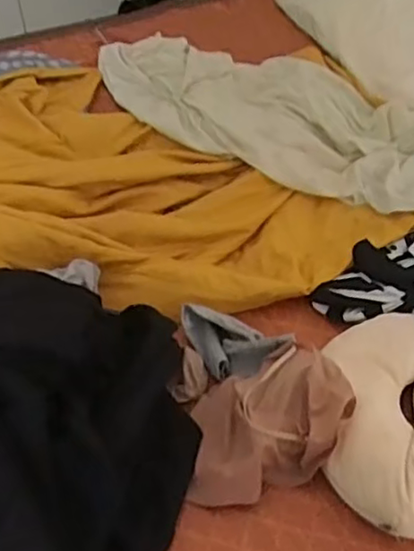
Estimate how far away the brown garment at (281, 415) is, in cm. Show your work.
Opposite edges: (187, 491), (355, 405)
True size ≈ 24.5 cm
Size in pixels = √((355 − 187)² + (491 − 405)²) = 189 px
Focal length ≈ 640 px
Depth = focal length × true size / size in pixels = 640 × 24.5 / 189 = 83.0 cm
